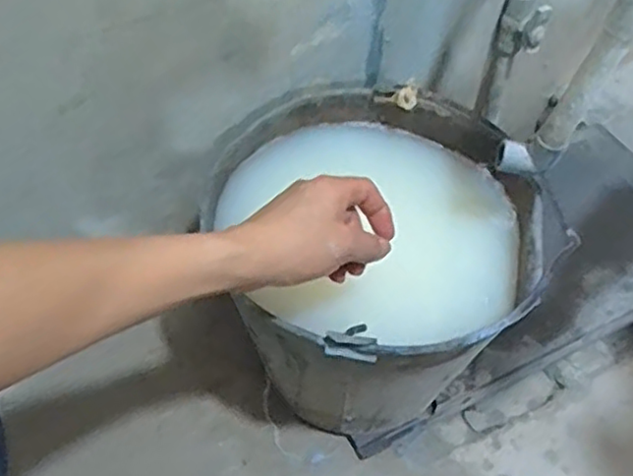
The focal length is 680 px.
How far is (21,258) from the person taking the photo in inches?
13.53

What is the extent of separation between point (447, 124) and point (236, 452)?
419mm

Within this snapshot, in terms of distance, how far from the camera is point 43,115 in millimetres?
606

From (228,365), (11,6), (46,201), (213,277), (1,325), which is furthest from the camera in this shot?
(228,365)

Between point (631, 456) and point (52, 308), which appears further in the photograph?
point (631, 456)

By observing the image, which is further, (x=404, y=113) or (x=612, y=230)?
(x=612, y=230)

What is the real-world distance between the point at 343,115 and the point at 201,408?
365 millimetres

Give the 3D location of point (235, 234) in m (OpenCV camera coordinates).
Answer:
(-0.052, -0.002, 0.437)

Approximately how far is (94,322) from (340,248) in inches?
6.72

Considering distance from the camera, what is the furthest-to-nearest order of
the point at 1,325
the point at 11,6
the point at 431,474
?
1. the point at 431,474
2. the point at 11,6
3. the point at 1,325

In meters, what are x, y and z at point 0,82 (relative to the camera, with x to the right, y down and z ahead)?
(-0.261, -0.129, 0.558)

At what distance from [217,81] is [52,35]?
18.5 centimetres

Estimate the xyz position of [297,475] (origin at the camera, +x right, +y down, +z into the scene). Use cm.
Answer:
(-2.1, 25.7, 73.7)

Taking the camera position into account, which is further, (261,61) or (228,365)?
(228,365)

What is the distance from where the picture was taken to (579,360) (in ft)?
2.780

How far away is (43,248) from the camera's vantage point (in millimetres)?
356

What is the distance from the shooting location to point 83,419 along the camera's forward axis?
75.8 centimetres

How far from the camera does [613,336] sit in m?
0.867

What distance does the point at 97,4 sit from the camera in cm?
56.4

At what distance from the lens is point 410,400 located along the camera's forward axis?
0.678 metres

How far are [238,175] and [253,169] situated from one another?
0.017m

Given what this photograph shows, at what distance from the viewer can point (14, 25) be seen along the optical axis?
1.747 feet

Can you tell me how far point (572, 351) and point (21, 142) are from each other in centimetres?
67.1
